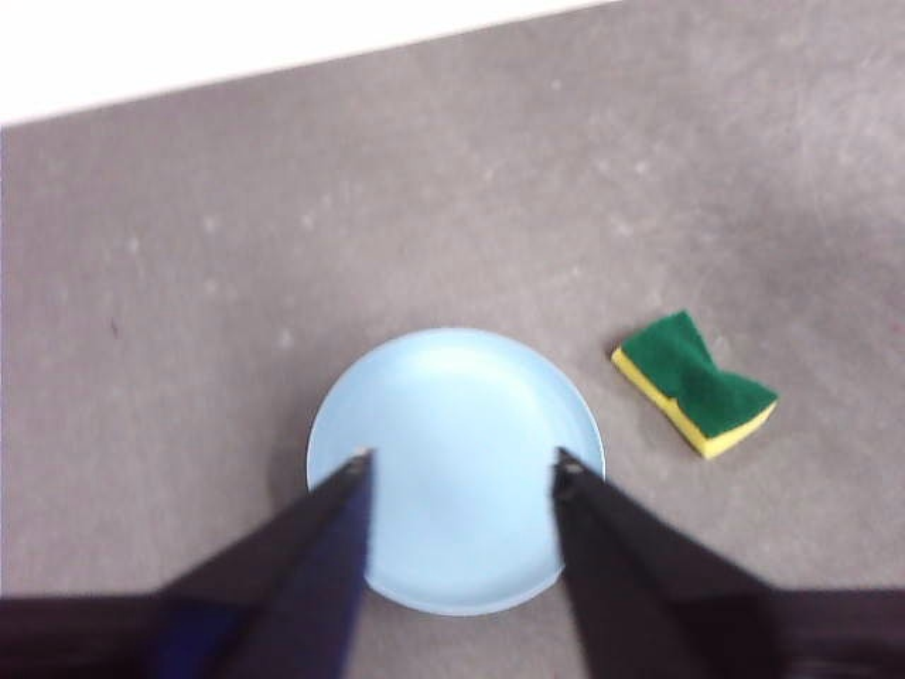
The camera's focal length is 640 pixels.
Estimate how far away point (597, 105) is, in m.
0.707
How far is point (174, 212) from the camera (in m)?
0.579
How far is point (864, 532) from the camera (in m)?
0.447
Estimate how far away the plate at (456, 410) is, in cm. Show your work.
Real span ≈ 20.2 cm
Edges: (391, 599), (507, 339)
Span in pixels = √((507 − 391)² + (599 − 339)²) = 285 px
Distance from the camera = focal length × real span ÷ span in pixels = 640 × 20.2 ÷ 285 = 45.4 cm
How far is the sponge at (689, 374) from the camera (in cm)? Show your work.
Real span ≈ 10.7 cm
Edges: (644, 327), (748, 435)
Span in pixels = √((748 − 644)² + (435 − 327)²) = 150 px
Distance from the camera = focal length × real span ÷ span in pixels = 640 × 10.7 ÷ 150 = 45.7 cm
